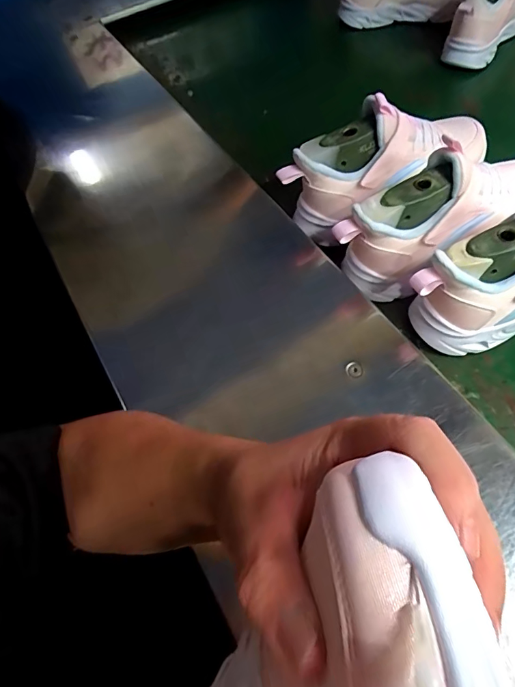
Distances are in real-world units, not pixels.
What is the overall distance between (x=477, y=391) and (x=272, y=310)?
792mm

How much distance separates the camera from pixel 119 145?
1300mm

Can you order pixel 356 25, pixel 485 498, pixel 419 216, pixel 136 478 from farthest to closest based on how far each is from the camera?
pixel 356 25, pixel 419 216, pixel 485 498, pixel 136 478

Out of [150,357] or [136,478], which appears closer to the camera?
[136,478]

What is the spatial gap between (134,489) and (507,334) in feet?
1.095

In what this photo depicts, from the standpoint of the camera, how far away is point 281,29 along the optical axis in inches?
36.19

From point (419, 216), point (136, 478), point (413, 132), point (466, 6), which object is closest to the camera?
point (136, 478)

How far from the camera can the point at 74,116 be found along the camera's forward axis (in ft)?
3.632

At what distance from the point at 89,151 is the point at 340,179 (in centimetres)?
111.1

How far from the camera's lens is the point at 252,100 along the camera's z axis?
3.603 feet

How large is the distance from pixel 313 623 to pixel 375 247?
317mm

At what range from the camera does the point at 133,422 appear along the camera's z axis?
329mm

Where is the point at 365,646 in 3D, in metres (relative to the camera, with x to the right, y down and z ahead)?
(0.027, 0.071, 0.114)

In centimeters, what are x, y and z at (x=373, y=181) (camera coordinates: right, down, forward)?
(12.1, -17.0, 42.9)

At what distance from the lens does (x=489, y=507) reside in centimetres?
32.1

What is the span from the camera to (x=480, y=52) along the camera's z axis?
1.871 ft

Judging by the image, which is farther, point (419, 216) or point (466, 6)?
point (466, 6)

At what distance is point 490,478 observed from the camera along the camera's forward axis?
32.7 cm

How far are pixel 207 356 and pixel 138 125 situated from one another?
63.7 cm

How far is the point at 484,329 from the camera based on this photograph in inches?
14.68

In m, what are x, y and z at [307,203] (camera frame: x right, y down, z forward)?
(0.054, -0.154, 0.458)

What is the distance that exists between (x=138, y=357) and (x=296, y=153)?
901 mm

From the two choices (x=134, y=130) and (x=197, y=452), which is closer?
(x=197, y=452)
